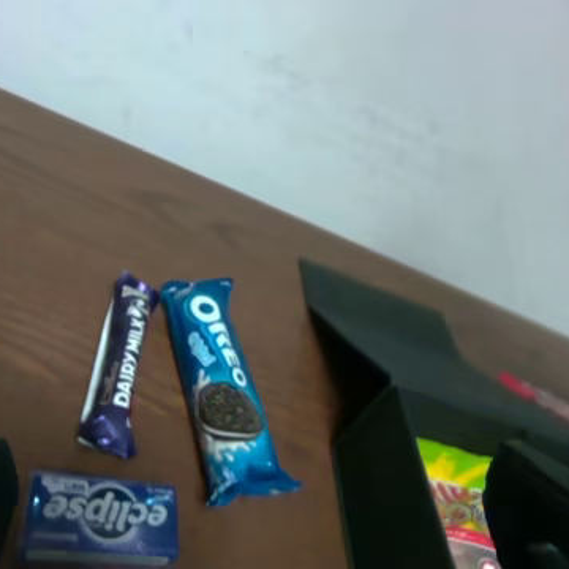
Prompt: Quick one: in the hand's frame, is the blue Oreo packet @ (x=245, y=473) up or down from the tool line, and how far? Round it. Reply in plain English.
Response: In the end effector's frame, the vertical correction needed to align with the blue Oreo packet @ (x=245, y=473) is 6 inches down.

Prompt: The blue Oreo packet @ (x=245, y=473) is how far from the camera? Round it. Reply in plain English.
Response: The distance between the lens and the blue Oreo packet @ (x=245, y=473) is 12 inches.

